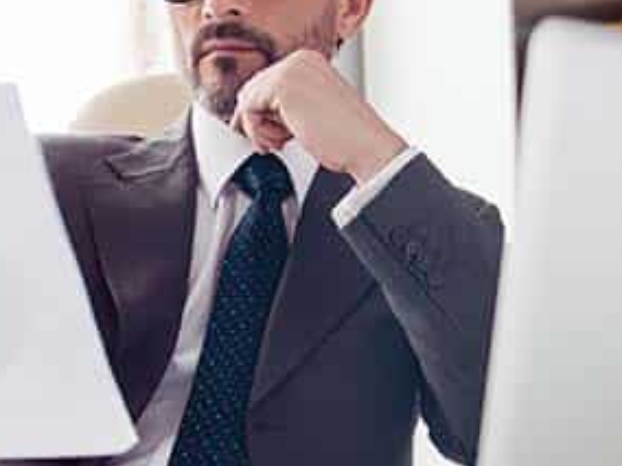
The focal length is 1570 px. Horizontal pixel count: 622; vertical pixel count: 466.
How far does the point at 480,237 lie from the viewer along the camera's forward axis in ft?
4.14

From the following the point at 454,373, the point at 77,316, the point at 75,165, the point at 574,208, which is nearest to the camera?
the point at 574,208

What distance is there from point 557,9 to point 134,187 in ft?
8.00

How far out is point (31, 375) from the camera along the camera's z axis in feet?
2.51

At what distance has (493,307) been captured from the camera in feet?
4.22

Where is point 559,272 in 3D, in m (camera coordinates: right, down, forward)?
(0.09, 0.01, 0.58)

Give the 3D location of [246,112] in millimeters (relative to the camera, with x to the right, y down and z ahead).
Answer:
(-56, -105, 1375)

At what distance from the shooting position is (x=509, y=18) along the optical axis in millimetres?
3320

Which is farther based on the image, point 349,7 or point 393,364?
point 349,7

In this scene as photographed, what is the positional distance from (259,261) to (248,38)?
1.01 ft

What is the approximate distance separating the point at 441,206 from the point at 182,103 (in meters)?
0.80

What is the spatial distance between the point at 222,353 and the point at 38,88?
1973 millimetres

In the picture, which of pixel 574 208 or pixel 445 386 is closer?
pixel 574 208

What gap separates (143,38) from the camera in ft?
11.5

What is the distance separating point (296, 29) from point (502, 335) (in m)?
1.18

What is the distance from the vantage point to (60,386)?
77 centimetres

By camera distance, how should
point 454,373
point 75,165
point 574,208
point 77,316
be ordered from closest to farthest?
point 574,208 < point 77,316 < point 454,373 < point 75,165

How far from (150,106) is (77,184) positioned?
452mm

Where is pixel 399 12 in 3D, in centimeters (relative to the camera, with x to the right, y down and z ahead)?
(20, -49, 354)

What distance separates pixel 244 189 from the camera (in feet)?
5.10

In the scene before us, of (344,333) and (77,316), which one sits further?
(344,333)

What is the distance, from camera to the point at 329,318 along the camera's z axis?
1467mm

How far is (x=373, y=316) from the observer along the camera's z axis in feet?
4.92
